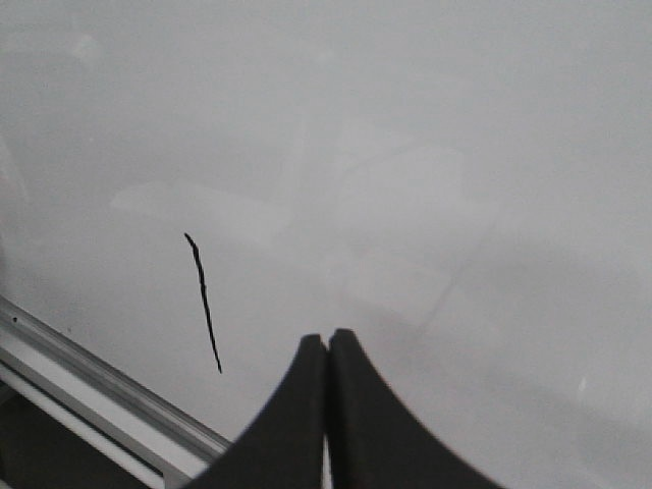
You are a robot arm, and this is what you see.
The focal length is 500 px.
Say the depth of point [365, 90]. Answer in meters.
0.181
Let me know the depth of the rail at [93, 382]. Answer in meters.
0.368
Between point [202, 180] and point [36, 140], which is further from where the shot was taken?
point [36, 140]
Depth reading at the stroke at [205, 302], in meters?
0.254
